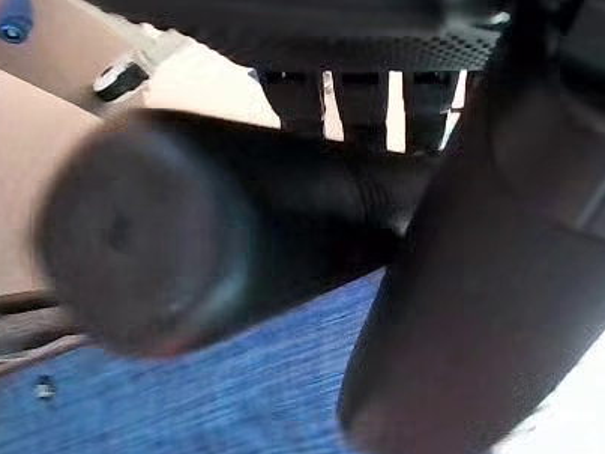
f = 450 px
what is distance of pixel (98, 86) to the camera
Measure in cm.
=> ~97.1 cm
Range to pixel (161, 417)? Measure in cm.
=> ~27.1 cm
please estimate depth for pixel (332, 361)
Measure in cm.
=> ~21.0 cm
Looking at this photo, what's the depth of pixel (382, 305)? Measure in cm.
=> ~6.4 cm
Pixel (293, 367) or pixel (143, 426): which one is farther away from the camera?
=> pixel (143, 426)
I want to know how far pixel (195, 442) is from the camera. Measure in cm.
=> ~25.7 cm
